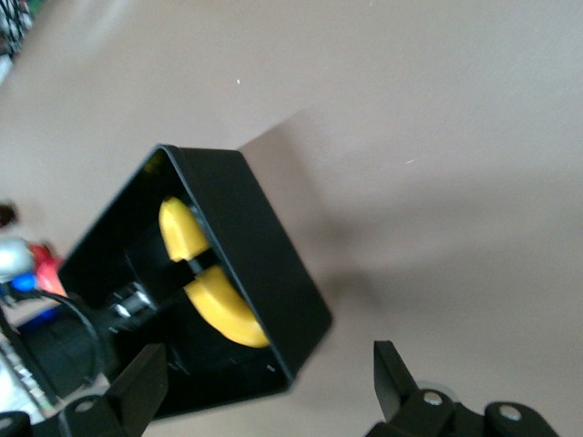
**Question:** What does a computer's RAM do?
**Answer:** Temporarily holds data in use

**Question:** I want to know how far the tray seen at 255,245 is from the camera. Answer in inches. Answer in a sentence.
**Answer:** I'd say 12.3in.

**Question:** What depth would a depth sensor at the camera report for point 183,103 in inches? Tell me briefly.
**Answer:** Somewhere near 16.3in.

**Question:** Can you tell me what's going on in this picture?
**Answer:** A camera near a gripper's black fingers looks down at a pale surface holding a black open container with something yellow in it, and some colorful items are at the left edge.

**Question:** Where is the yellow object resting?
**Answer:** It's inside the black open container.

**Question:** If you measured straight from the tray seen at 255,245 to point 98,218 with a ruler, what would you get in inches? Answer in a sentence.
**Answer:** I'd say 6.8in.

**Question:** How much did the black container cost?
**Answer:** I can't tell its price from a photo.

